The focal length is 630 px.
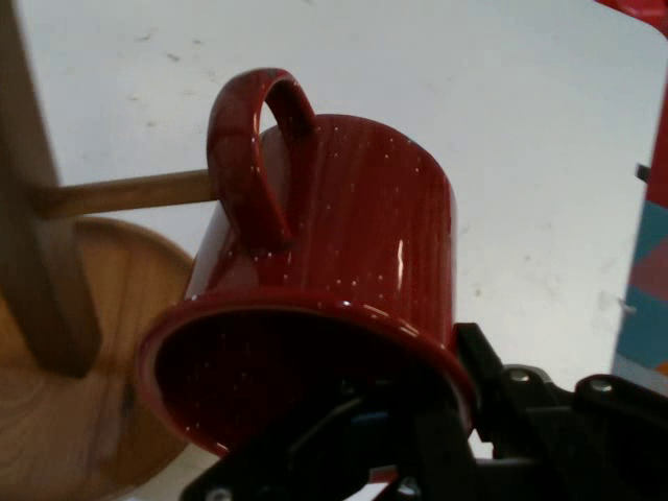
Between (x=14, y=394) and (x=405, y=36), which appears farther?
(x=405, y=36)

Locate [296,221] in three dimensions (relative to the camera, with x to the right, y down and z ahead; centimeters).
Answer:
(-0.9, -0.7, 14.6)

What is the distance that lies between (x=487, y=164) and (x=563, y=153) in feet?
0.208

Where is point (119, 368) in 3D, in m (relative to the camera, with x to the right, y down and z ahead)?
(-0.105, 0.058, 0.309)

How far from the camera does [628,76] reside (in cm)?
53.3

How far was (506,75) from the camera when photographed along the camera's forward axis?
0.504m

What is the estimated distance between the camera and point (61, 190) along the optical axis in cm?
19.6

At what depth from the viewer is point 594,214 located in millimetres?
440

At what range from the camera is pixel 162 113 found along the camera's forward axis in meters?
0.416

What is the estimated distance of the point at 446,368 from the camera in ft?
0.455

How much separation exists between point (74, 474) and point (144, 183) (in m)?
0.166

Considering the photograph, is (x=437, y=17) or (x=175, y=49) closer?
(x=175, y=49)

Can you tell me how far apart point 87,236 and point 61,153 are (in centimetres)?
7.1

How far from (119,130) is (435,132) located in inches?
8.47

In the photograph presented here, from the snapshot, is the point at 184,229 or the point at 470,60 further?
the point at 470,60

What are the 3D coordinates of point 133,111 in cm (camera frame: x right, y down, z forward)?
(-13.1, -9.0, 41.2)

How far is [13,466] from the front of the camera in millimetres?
281

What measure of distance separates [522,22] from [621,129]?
131 mm

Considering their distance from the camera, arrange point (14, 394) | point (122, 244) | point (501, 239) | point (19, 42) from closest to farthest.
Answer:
point (19, 42)
point (14, 394)
point (122, 244)
point (501, 239)

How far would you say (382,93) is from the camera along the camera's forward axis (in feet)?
1.528

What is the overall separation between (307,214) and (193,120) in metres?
0.293

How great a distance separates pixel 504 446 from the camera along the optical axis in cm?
13.0

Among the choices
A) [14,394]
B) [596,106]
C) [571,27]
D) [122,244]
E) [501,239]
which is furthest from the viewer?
[571,27]
